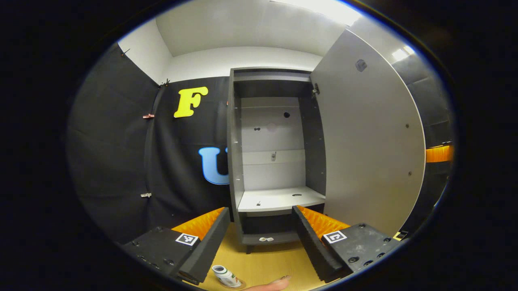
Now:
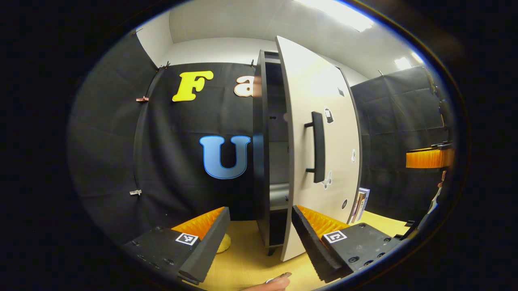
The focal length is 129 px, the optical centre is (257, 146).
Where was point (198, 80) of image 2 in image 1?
[195, 96]
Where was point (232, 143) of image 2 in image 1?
[226, 153]
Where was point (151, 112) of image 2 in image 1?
[157, 127]
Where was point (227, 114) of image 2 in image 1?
[221, 127]
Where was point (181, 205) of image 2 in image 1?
[186, 207]
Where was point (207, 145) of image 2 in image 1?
[205, 155]
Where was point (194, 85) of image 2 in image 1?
[192, 101]
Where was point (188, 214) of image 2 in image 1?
[191, 215]
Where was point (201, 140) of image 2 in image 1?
[200, 151]
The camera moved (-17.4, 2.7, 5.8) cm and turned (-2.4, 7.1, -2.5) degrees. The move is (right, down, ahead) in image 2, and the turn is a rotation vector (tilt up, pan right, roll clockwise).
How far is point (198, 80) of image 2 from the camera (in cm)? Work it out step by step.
Match in image 1: (195, 96)
Lens distortion: too large to triangulate
Depth ≈ 79.5 cm
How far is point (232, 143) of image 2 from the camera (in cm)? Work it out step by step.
Match in image 1: (226, 153)
Lens distortion: small
Corrected for the turn = (226, 153) rotated by (2.4, -7.1, 2.5) degrees = (208, 146)
Parallax in x = 208 - 232 = -24 px
Pixels from centre = 208 - 257 = -49 px
Depth = (focal length · move right - pixels from centre · move ahead) / parallax = (129 · (-17.4) - (-49) · 5.8) / (-24) = (-2244.6 - (-284.2)) / (-24) = -1960.4 / (-24) = 81.7 cm
